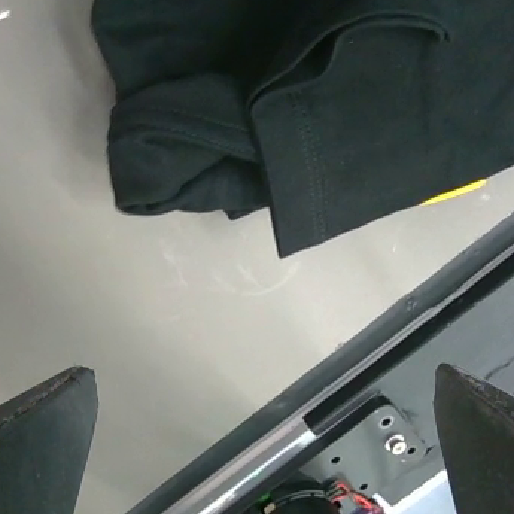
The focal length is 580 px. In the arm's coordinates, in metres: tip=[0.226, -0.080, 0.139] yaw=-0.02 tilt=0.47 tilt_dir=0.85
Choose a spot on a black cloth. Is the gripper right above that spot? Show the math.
Black cloth: at (332, 88)
Going straight down, the gripper lands at: (174, 210)
Offset right in the picture ≈ 0.055 m
Offset up in the picture ≈ 0.055 m
Picture right, in the arm's axes = (cos(yaw), sin(yaw)) = (cos(-0.02), sin(-0.02)) = (1.000, -0.020)
Picture up, in the arm's axes = (-sin(yaw), cos(yaw)) = (0.020, 1.000)
Move = offset right × picture right + offset up × picture up = 0.055 × (1.000, -0.020) + 0.055 × (0.020, 1.000) = (0.056, 0.054) m
Target = tip + move = (0.226, -0.080) + (0.056, 0.054) = (0.282, -0.026) m
Length of the move = √(0.056² + 0.054²) = 0.078 m
Lined up (within 0.02 m)? 0.078 ≥ 0.02, so no
